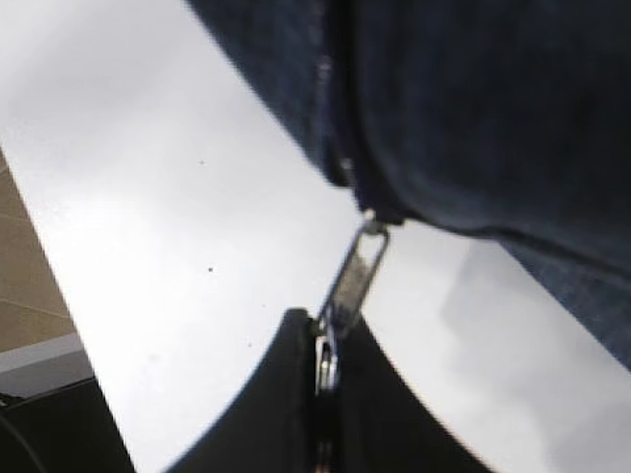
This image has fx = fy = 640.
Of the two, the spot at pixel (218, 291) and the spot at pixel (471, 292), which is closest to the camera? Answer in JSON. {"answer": "spot at pixel (471, 292)"}
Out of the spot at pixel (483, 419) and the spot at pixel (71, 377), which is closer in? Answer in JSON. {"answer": "spot at pixel (483, 419)"}
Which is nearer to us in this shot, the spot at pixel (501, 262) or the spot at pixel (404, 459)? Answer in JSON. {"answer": "spot at pixel (404, 459)"}
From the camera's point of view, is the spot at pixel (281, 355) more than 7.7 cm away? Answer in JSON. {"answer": true}
